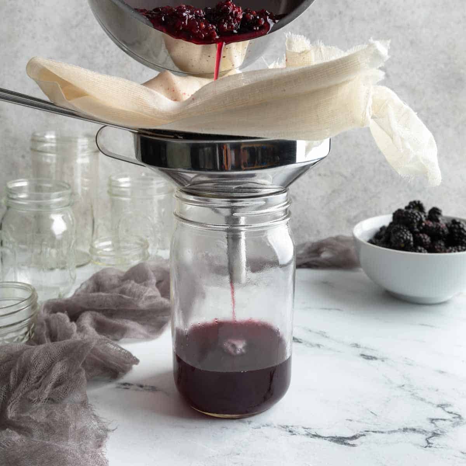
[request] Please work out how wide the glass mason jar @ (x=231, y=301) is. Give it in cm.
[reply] About 9.3 cm.
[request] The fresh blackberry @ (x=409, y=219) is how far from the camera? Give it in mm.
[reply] 965 mm.
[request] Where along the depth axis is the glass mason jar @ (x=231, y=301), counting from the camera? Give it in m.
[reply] About 0.739 m.
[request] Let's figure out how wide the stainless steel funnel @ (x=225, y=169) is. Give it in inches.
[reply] Close to 5.5 in.
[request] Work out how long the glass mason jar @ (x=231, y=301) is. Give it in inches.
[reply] 6.6 in end to end.
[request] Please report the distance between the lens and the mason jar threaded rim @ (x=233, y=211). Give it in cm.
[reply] Roughly 70.2 cm from the viewpoint.
